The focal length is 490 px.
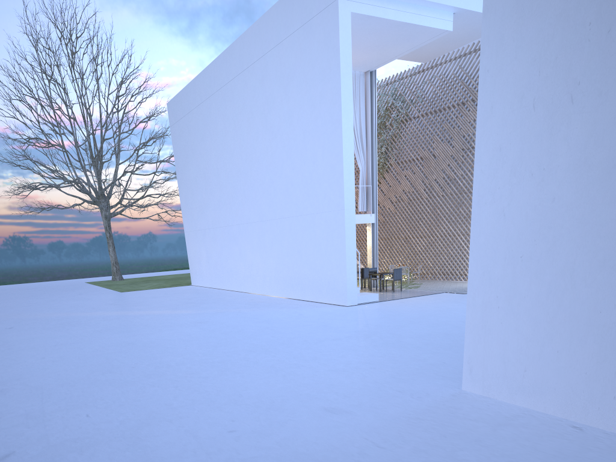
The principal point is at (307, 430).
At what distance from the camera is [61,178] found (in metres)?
15.3

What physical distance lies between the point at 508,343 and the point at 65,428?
277 cm

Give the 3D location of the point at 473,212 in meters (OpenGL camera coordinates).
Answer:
(0.99, 1.30, -2.96)

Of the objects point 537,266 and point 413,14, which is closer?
point 537,266

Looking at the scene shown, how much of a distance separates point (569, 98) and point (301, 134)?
630cm

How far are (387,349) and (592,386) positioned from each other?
228 centimetres

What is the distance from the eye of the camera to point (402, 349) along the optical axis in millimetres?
4657

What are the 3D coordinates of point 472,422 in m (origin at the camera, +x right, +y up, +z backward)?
(0.93, 0.04, -2.79)

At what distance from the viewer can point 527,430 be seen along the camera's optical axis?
2.63 meters

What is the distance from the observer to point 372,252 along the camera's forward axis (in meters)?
9.96

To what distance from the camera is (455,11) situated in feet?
23.5

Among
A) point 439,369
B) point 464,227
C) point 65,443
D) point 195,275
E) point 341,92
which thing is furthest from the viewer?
point 195,275

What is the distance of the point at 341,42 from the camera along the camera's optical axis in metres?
6.49

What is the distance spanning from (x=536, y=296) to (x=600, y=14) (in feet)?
3.99

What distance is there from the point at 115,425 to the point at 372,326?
3.64 meters

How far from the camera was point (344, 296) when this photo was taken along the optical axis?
25.3ft

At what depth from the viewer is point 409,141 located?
416 inches

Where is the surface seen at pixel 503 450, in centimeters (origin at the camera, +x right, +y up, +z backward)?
(96, -10, -242)

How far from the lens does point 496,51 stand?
8.55ft

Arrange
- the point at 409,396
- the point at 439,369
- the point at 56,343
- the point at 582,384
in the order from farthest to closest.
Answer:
the point at 56,343 → the point at 439,369 → the point at 409,396 → the point at 582,384

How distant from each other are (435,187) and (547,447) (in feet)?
31.5

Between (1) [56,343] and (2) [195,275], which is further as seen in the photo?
(2) [195,275]

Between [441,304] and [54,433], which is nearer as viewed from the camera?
[54,433]
